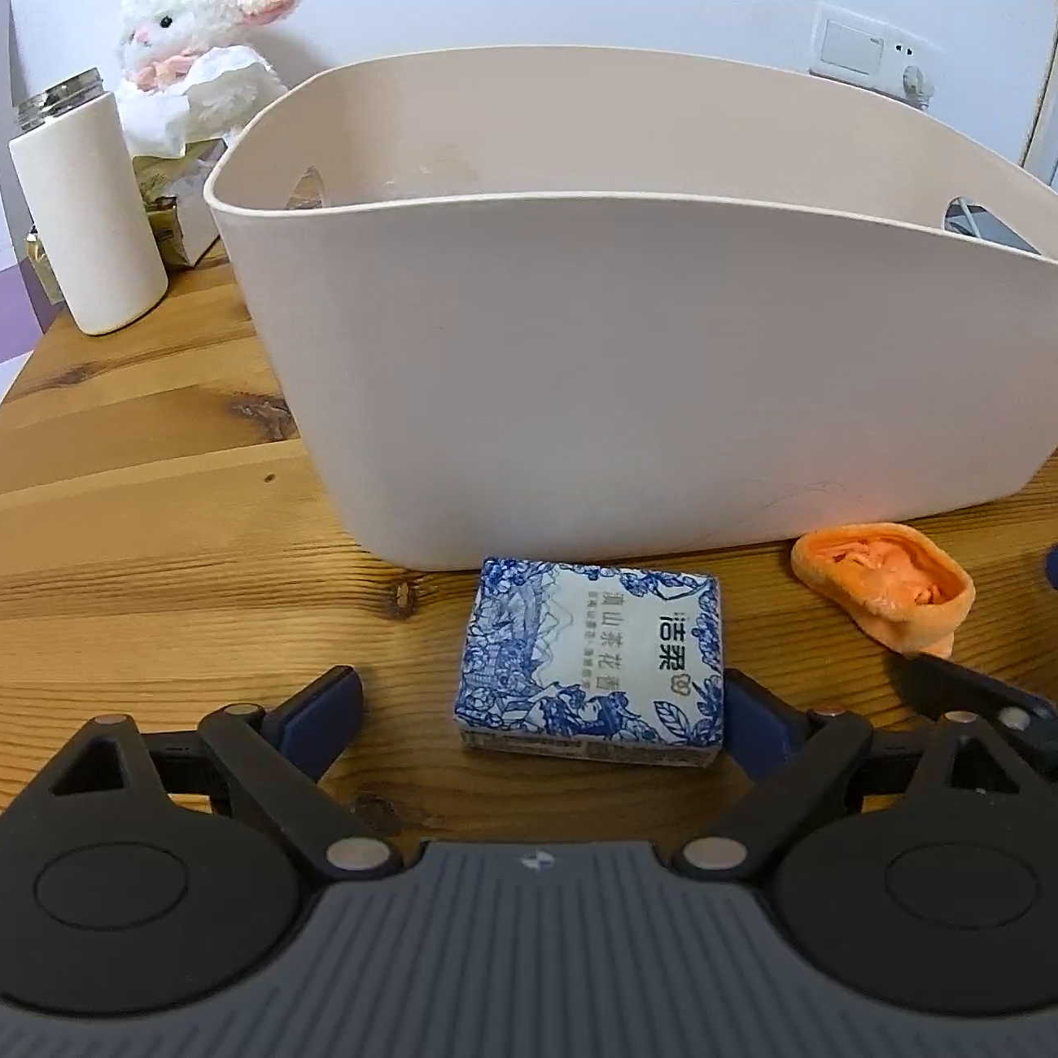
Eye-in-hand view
Going to the white tumbler after the blue-and-white tissue pack, would the gripper head left or right? Return JSON. Answer: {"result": "left"}
Is it correct to say that the white tumbler sits farther from the camera than the blue-and-white tissue pack? Return JSON. Answer: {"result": "yes"}
With 12 o'clock as straight ahead, which is closer to the direction of the white tumbler for a viewer at the camera looking where it looks: 9 o'clock or 3 o'clock? Return JSON. Answer: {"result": "9 o'clock"}
With fake shallow focus locked on the nearest part of the scene, which of the blue-and-white tissue pack or the white tumbler would look softer? Return JSON. Answer: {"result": "the white tumbler"}
